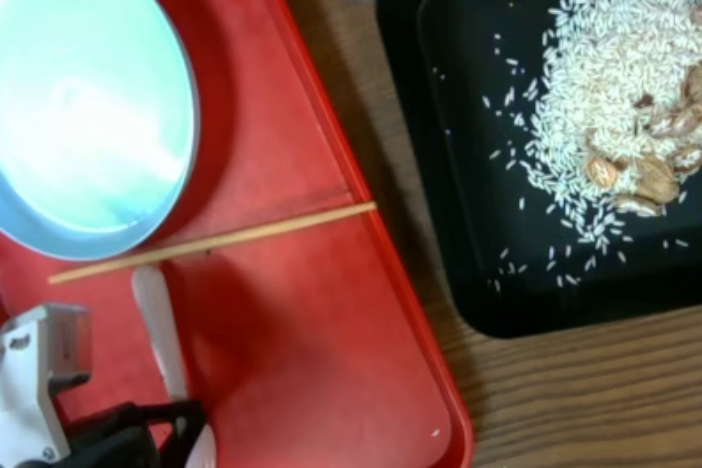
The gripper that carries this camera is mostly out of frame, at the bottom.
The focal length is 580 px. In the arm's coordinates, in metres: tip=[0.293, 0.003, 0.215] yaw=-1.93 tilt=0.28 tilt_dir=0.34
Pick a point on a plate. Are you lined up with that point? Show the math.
Plate: pixel (61, 91)
Going straight down, the gripper lands at: (513, 227)
Offset right in the image ≈ -0.271 m
Offset up in the image ≈ 0.071 m
Image right, in the arm's axes = (cos(yaw), sin(yaw)) = (cos(-1.93), sin(-1.93)) = (-0.352, -0.936)
Image up, in the arm's axes = (-sin(yaw), cos(yaw)) = (0.936, -0.352)
Move = offset right × image right + offset up × image up = -0.271 × (-0.352, -0.936) + 0.071 × (0.936, -0.352) = (0.162, 0.229) m
Goal = tip + move = (0.293, 0.003) + (0.162, 0.229) = (0.455, 0.232) m
Distance to move = √(0.162² + 0.229²) = 0.281 m
Lined up (within 0.02 m)? 0.281 ≥ 0.02, so no
